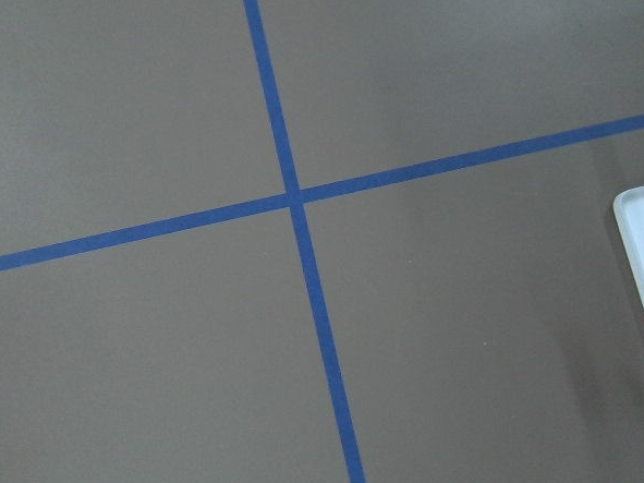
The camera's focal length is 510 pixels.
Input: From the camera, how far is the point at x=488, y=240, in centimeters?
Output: Somewhere near 35.4 cm.
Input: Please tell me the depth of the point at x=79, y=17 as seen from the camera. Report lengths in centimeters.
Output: The depth is 36.8 cm.
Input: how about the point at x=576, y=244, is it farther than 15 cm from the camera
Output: yes
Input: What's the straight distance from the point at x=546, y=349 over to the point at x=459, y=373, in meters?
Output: I get 0.062 m.
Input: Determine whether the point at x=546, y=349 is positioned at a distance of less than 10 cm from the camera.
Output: no
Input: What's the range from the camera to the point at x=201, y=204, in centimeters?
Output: About 35.0 cm from the camera.
